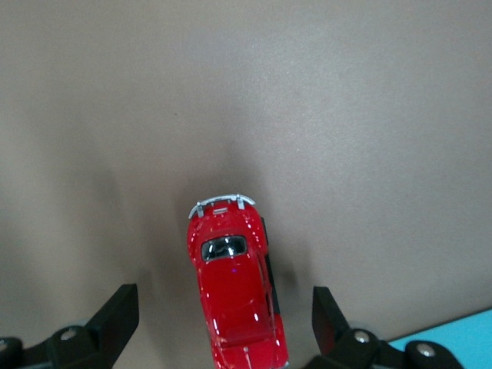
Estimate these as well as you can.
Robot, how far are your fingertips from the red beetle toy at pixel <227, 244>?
1.2 inches

